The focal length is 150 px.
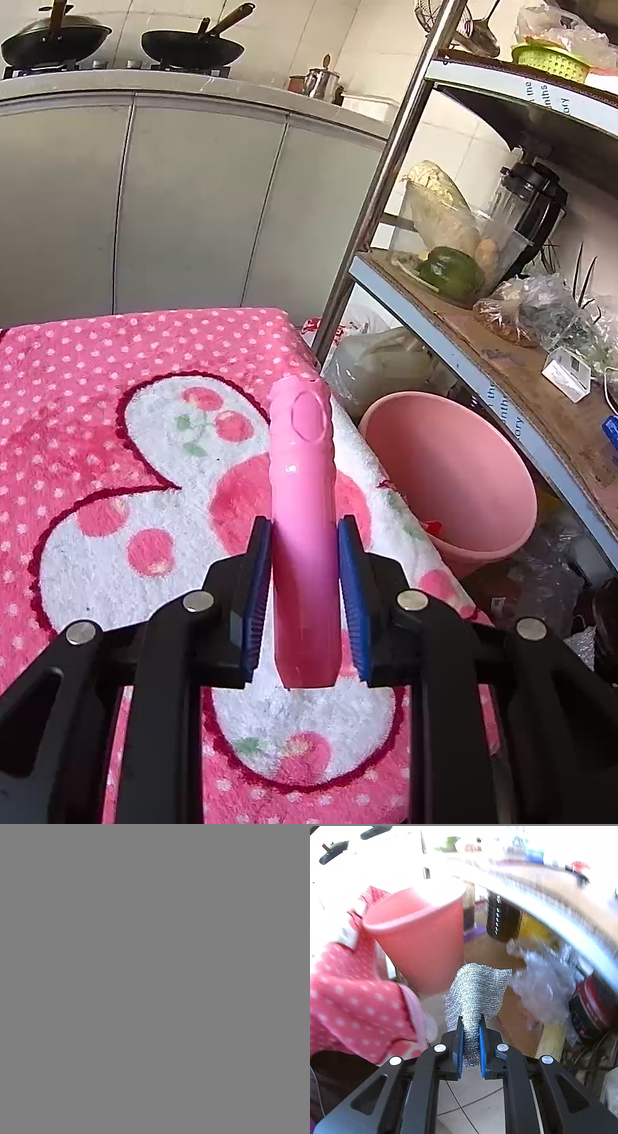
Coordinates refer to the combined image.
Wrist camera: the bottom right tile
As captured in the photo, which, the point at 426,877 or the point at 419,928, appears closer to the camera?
the point at 419,928

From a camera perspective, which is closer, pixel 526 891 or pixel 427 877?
pixel 526 891

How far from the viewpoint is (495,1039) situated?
0.088m

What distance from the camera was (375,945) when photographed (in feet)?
0.835

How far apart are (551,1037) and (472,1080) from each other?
31.1 cm

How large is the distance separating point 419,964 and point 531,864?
0.285m

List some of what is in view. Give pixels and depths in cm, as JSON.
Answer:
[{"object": "bucket", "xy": [422, 937], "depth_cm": 23.6}]

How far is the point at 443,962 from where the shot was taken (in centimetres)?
32.0

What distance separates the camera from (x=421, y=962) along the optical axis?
0.291 metres

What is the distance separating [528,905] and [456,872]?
22.5 centimetres

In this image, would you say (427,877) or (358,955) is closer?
(358,955)

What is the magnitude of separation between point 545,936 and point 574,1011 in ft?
0.878

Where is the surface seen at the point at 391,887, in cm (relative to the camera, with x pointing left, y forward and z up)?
(50.6, 77.2, 63.7)

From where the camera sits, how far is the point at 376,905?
27.2cm

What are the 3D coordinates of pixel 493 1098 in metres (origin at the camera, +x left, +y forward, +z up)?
(-0.097, 0.380, -0.415)

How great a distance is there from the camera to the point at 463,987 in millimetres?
124

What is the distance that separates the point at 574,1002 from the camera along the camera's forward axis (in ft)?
0.992

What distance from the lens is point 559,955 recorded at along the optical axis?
383 mm
